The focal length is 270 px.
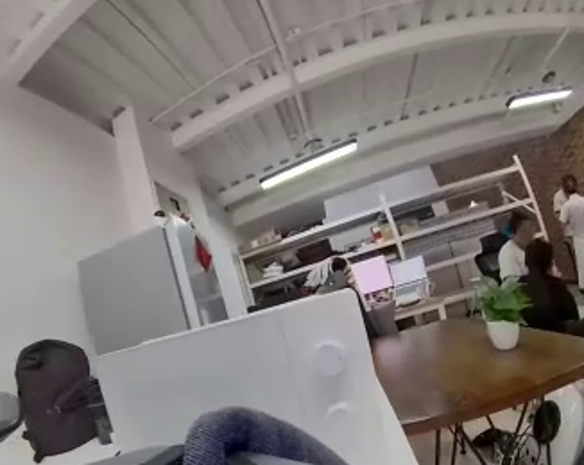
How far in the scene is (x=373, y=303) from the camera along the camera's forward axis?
293.6cm

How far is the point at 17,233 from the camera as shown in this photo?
813mm

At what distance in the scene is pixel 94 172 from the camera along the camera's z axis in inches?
59.98

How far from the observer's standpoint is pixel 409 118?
387.3 cm

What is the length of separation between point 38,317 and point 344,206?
437.8 cm

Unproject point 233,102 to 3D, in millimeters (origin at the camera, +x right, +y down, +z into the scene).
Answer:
(-465, -1197, 2441)

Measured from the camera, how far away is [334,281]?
6.028 feet

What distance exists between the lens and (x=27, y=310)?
0.72m

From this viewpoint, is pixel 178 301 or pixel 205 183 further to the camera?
pixel 205 183

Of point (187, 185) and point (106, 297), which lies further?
point (187, 185)

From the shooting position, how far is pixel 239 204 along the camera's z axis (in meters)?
4.35

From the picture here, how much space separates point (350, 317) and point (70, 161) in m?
1.82

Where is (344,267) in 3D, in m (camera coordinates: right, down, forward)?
(0.370, 0.233, 1.941)

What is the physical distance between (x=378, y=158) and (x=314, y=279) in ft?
9.51

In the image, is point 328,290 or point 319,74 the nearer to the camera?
point 328,290

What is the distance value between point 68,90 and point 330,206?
3.86 metres

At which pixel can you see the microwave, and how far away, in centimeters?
[255, 369], 30.8 centimeters

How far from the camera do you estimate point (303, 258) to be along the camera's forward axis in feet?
15.62
